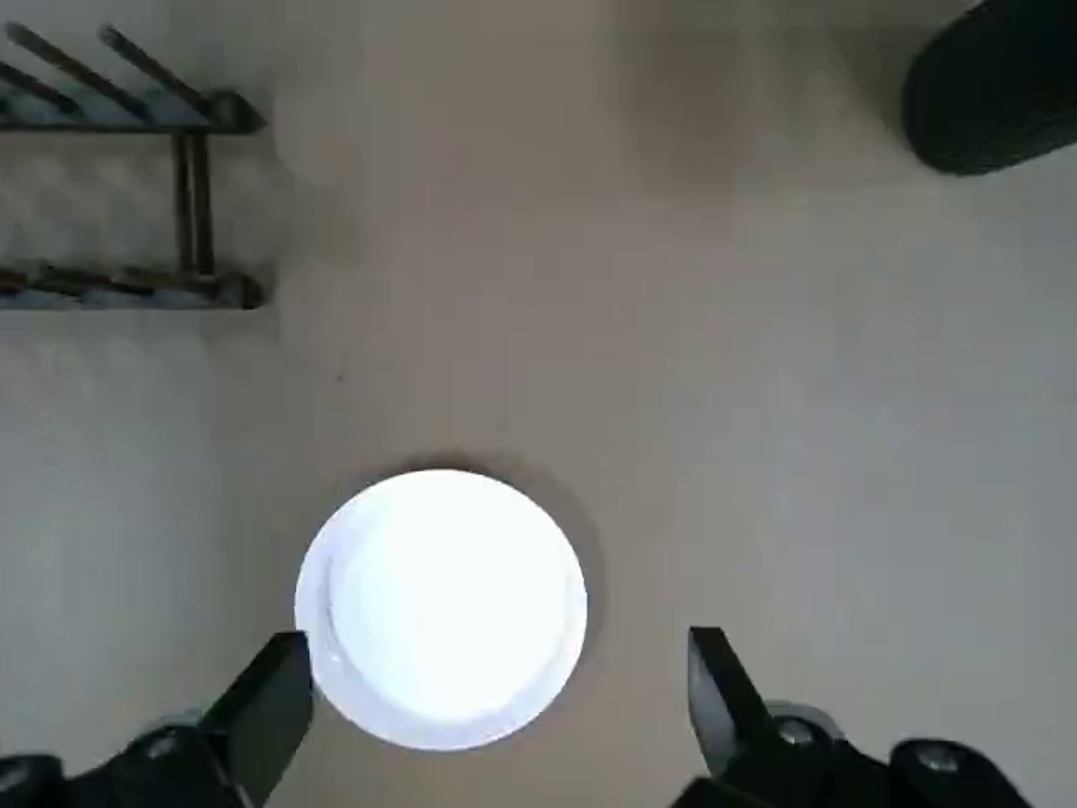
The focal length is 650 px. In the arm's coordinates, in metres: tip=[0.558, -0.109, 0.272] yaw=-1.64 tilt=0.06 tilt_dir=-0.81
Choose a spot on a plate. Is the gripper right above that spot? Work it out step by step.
Plate: at (441, 610)
Going straight down, the gripper lands at: (511, 461)
Error right in the image ≈ -0.047 m
Error up in the image ≈ -0.099 m
Image right, in the arm's axes = (cos(yaw), sin(yaw)) = (cos(-1.64), sin(-1.64)) = (-0.069, -0.998)
Image up, in the arm's axes = (-sin(yaw), cos(yaw)) = (0.998, -0.069)
Move = error right · image right + error up · image up = -0.047 · (-0.069, -0.998) + (-0.099) · (0.998, -0.069) = (-0.096, 0.054) m
Goal = tip + move = (0.558, -0.109) + (-0.096, 0.054) = (0.462, -0.055) m
Distance to move = √((-0.096)² + 0.054²) = 0.110 m
Lined up (within 0.02 m)? 0.110 ≥ 0.02, so no
